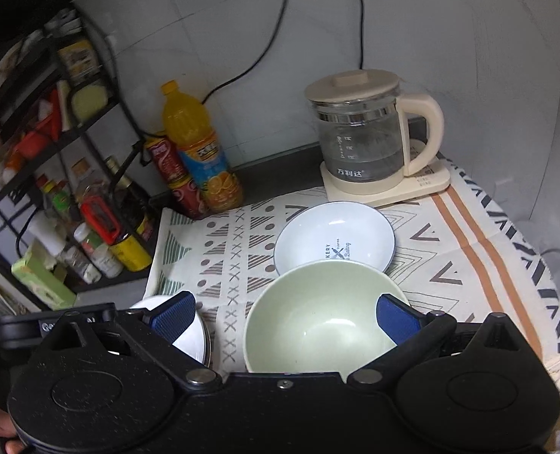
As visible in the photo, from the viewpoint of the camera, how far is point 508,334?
0.064 meters

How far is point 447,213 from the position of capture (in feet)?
1.262

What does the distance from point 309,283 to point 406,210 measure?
0.763ft

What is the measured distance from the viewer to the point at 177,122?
43.3 centimetres

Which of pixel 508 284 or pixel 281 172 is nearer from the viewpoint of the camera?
pixel 508 284

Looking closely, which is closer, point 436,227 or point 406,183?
point 436,227

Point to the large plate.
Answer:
(191, 337)

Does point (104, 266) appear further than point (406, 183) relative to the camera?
Yes

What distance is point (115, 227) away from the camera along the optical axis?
0.443m

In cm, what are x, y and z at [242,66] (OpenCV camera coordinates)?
(-6.9, -29.0, 45.1)

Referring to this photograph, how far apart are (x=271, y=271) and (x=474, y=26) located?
64.6cm

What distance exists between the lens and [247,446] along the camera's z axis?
0.038 m

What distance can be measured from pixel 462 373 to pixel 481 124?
72.3 centimetres

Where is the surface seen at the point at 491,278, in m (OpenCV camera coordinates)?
(0.270, 0.065, 0.284)

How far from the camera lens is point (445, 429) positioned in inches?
1.38

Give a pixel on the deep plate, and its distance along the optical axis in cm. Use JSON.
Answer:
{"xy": [333, 234], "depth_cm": 42.4}

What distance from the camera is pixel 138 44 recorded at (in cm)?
39.3

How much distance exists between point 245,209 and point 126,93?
1.116ft

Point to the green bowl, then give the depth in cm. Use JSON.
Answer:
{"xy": [314, 318], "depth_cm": 29.4}

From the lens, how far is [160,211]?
541 millimetres
